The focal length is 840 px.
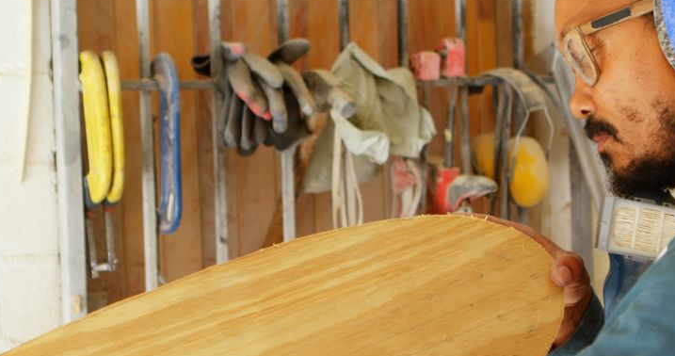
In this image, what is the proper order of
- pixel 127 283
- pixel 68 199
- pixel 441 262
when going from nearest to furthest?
pixel 441 262 < pixel 68 199 < pixel 127 283

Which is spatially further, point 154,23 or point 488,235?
point 154,23

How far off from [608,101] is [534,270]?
10.9 inches

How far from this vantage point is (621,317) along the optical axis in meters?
0.78

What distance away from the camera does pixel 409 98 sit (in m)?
2.18

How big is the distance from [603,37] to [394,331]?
20.3 inches

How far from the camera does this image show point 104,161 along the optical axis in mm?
1847

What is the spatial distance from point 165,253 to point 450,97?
907 mm

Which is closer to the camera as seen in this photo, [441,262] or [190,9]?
[441,262]

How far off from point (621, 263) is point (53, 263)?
1251mm

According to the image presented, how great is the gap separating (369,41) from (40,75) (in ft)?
3.39

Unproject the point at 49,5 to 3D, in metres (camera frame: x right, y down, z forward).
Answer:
(-0.65, -0.39, 1.93)

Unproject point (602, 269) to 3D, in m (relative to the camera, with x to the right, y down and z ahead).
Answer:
(0.83, 0.29, 2.58)

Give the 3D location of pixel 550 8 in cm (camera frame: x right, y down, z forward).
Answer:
(66, -53, 255)

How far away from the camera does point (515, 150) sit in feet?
7.49

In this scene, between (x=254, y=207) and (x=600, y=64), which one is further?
(x=254, y=207)

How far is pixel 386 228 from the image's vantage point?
3.44ft

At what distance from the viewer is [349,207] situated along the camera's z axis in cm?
217

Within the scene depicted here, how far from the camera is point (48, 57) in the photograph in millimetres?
1935

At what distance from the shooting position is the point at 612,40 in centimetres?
114

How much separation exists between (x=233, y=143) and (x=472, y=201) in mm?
757

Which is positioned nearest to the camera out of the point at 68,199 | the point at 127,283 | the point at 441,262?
the point at 441,262

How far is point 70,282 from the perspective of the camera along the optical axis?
192cm
